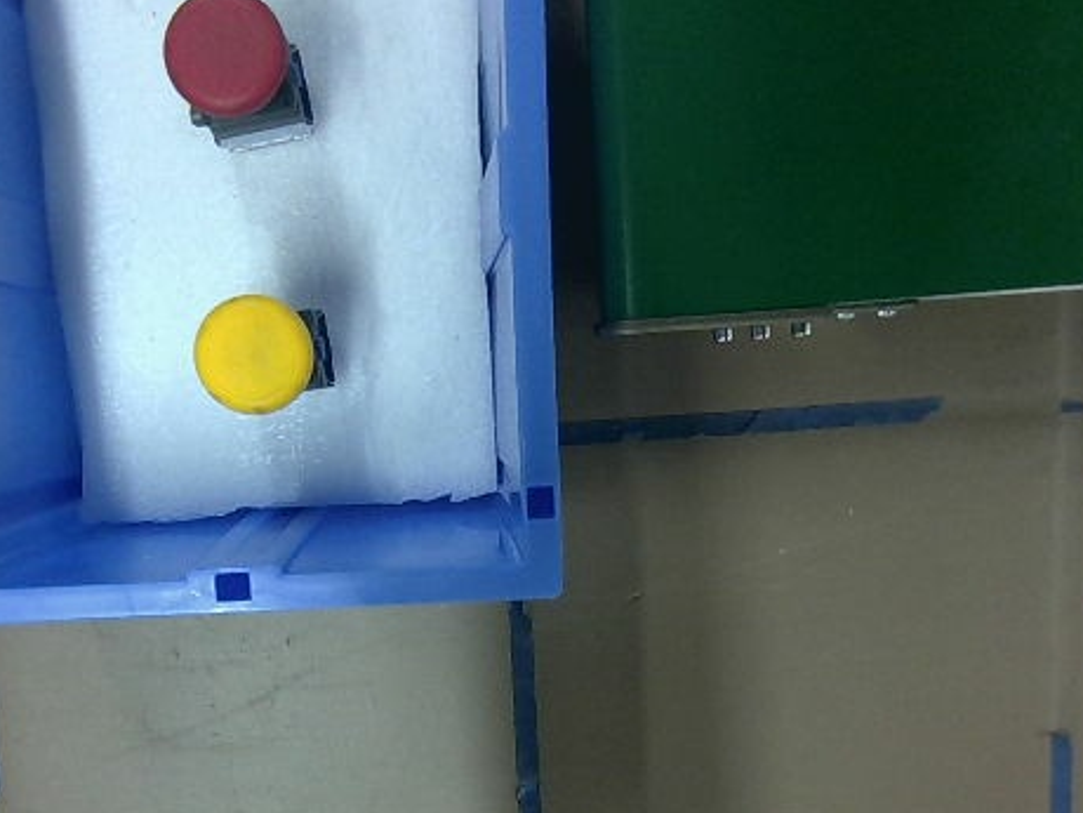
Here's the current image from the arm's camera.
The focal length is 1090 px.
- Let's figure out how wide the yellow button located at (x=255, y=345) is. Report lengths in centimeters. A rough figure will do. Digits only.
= 4
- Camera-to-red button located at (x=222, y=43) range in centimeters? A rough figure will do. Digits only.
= 35
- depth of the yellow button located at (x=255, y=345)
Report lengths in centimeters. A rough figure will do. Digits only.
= 35
